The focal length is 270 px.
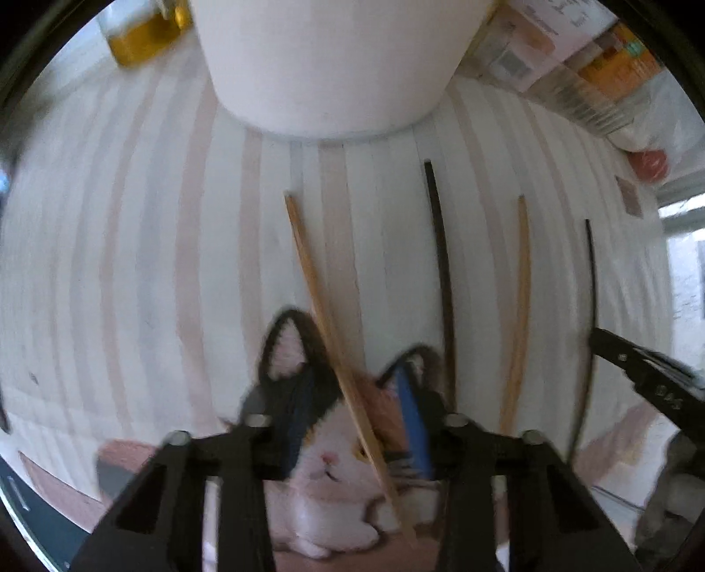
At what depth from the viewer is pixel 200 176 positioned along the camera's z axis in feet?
0.489

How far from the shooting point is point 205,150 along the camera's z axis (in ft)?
0.492

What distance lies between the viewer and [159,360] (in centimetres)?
13.9

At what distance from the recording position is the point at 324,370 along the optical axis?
152 mm

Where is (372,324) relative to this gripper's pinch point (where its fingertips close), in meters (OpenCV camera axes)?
(0.010, -0.020, 0.036)

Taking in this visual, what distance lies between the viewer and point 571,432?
20.0 centimetres

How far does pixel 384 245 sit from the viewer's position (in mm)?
170

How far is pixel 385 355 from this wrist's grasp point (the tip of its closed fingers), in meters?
0.040

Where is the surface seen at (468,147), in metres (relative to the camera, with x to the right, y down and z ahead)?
(0.096, -0.131, 0.190)

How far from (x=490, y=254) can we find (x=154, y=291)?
24.1 centimetres

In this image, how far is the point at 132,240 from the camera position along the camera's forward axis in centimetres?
13.8

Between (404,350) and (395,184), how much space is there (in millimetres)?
113

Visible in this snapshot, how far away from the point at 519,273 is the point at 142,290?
28.3 centimetres

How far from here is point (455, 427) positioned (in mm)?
71

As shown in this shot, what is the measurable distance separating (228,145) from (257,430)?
182 mm

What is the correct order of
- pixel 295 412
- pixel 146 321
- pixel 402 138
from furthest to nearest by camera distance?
pixel 402 138 → pixel 146 321 → pixel 295 412

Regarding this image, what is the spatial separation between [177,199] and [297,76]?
112 mm

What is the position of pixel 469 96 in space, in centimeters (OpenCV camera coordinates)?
(11.4, -20.5, 19.6)

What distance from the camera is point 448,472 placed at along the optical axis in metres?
0.060

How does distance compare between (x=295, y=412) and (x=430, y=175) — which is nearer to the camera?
(x=295, y=412)

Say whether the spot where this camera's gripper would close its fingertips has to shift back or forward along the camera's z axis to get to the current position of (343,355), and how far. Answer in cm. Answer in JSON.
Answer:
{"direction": "forward", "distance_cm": 2.9}

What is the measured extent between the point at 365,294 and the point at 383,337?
0.095ft

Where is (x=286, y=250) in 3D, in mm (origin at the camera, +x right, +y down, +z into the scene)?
(-43, -30, 159)

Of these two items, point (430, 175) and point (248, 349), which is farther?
point (430, 175)

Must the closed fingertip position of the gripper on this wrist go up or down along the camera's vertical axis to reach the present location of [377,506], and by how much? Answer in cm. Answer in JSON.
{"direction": "down", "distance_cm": 11.6}

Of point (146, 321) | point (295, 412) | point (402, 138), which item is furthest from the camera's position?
point (402, 138)

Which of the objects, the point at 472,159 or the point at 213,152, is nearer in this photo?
the point at 213,152
